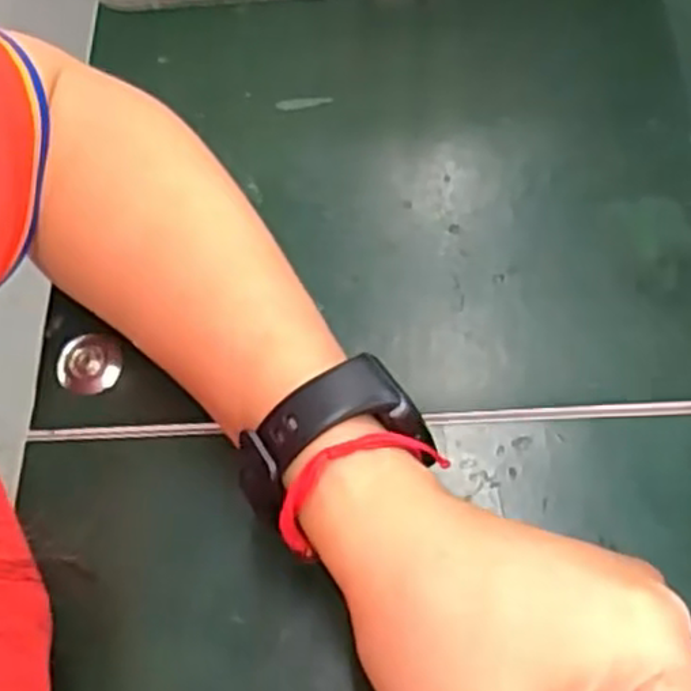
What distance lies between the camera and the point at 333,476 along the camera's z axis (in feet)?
0.76

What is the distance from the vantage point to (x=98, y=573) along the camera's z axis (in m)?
0.31

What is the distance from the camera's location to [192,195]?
0.950ft

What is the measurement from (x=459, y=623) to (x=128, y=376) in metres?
0.18

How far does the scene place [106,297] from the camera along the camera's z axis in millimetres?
311

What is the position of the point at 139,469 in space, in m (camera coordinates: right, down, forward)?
(-0.075, 0.045, 0.330)

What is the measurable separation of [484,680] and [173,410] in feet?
0.57

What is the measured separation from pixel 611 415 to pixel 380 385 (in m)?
0.12

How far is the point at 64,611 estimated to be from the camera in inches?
12.23

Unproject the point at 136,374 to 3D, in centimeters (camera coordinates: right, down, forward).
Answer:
(-7.9, 1.1, 34.6)

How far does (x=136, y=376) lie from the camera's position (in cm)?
34.6

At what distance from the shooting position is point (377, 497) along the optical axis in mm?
231

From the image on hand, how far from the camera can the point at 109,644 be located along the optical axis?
0.30m

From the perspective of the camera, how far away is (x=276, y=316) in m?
0.27

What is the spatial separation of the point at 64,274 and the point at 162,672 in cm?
14.3

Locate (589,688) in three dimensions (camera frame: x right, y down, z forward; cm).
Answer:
(5.8, 8.0, 20.6)
